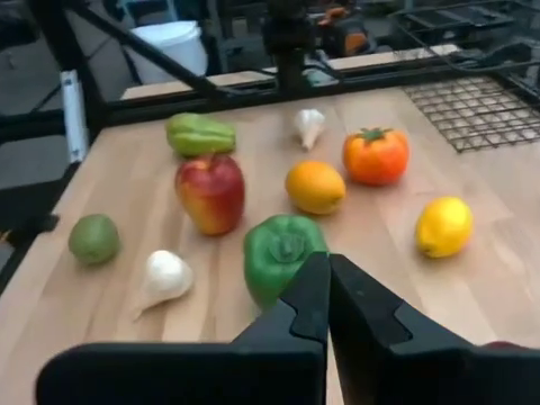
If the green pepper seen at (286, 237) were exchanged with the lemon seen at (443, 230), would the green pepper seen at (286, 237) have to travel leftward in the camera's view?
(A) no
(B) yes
(A) no
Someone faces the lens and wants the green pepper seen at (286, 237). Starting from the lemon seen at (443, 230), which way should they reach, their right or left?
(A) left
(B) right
(B) right
